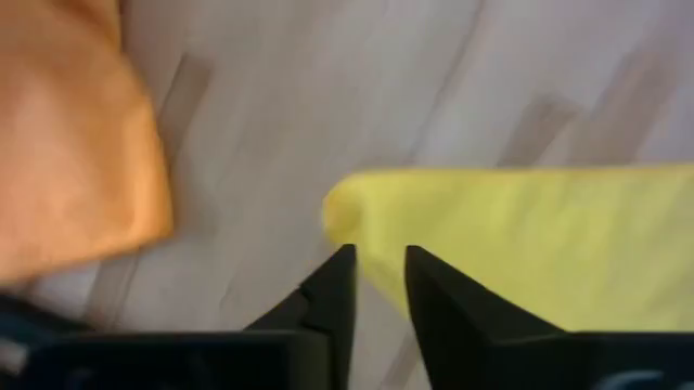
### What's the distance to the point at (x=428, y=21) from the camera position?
0.223 metres

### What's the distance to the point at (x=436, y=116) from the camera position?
0.232 metres

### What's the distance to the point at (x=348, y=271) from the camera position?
0.086 metres

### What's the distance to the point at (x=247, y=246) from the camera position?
0.242 metres

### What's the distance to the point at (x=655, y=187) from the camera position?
0.238 metres

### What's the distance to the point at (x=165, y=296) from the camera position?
0.246 metres

